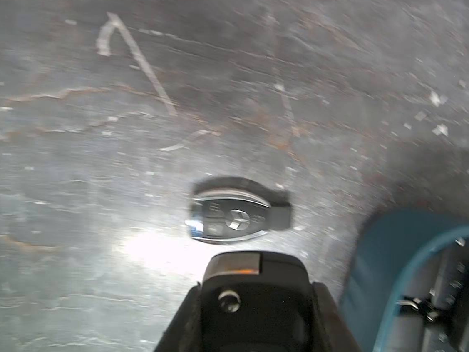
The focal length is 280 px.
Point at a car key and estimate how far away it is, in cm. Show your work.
Position in the image: (234, 215)
Edges: (189, 215), (290, 215)
Span in the image = 290 - 189 = 101 px
Physical span ≈ 7.0 cm
Distance from the camera = focal length · physical span / span in the image = 280 · 7.0 / 101 = 19.4 cm
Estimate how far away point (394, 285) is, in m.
0.16
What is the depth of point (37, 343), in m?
0.20
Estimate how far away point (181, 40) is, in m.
0.19
